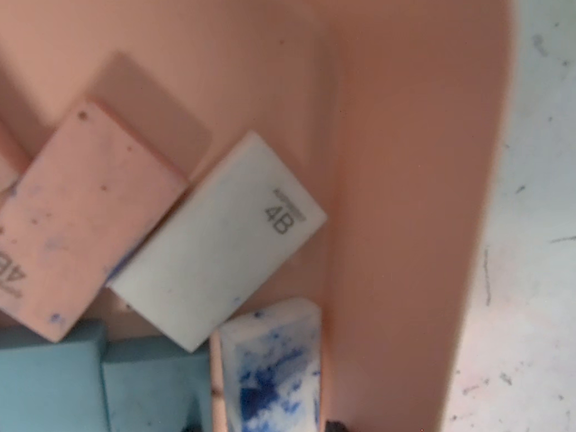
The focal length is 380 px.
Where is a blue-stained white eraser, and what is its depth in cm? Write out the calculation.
Pixel: (269, 343)
Edges: (225, 401), (319, 395)
Size in the image = √((319 - 225)² + (401 - 395)²) = 94 px
Physical size ≈ 2.4 cm
Depth = focal length · physical size / size in the image = 380 · 2.4 / 94 = 9.7 cm
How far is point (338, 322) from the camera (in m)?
0.093
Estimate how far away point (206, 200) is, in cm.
7.9
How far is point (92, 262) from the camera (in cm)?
7.8
